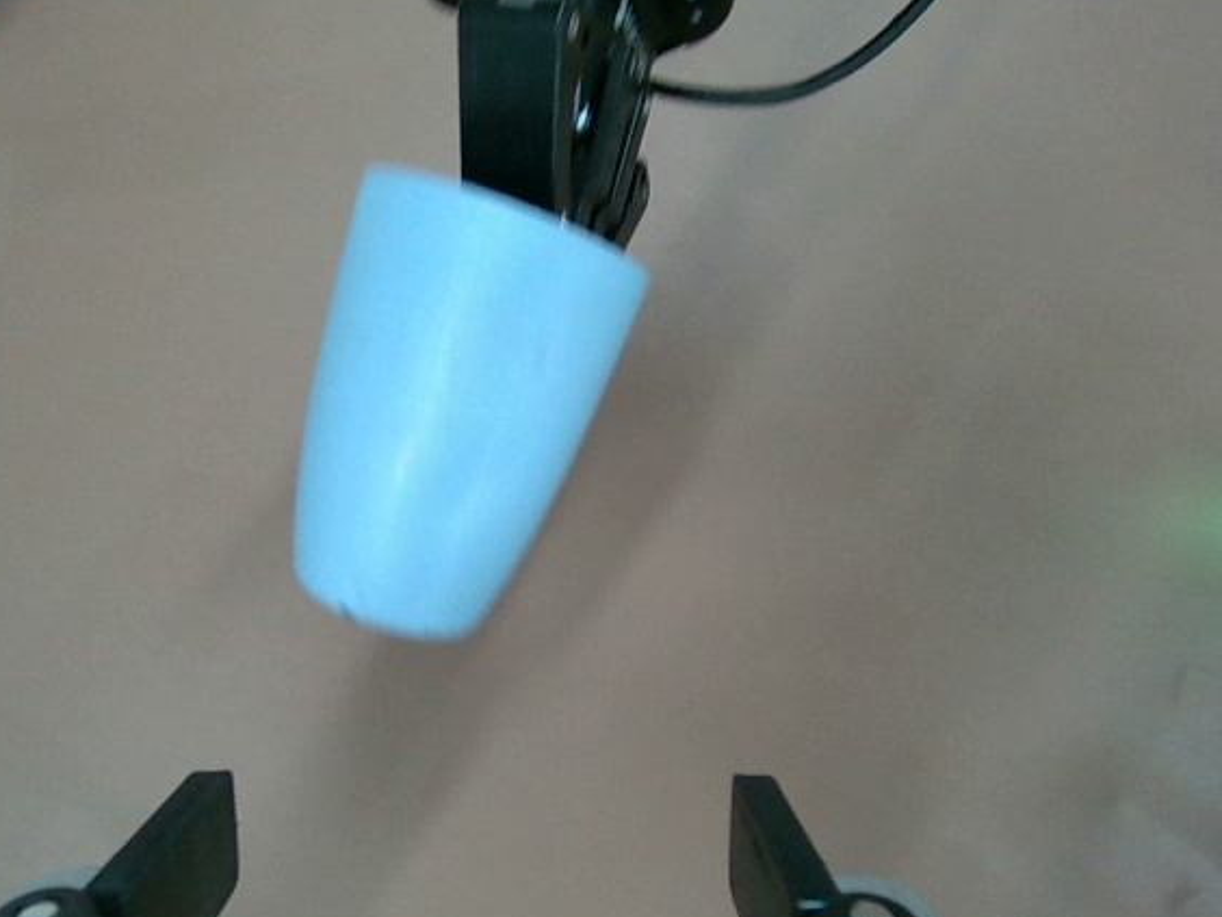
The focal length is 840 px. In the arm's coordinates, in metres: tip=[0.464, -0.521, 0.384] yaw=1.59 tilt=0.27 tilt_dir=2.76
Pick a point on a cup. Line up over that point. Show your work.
Cup: pixel (482, 313)
Where the gripper would land: (458, 697)
Error right in the picture ≈ 0.002 m
Error up in the picture ≈ 0.127 m
Picture right, in the arm's axes = (cos(yaw), sin(yaw)) = (cos(1.59), sin(1.59)) = (-0.019, 1.000)
Picture up, in the arm's axes = (-sin(yaw), cos(yaw)) = (-1.000, -0.019)
Move = error right * picture right + error up * picture up = 0.002 * (-0.019, 1.000) + 0.127 * (-1.000, -0.019) = (-0.127, 0.000) m
Target = tip + move = (0.464, -0.521) + (-0.127, 0.000) = (0.337, -0.521) m
Length of the move = sqrt((-0.127)^2 + 0.000^2) = 0.127 m
Lined up before the move (within 0.02 m)? 0.127 >= 0.02, so no
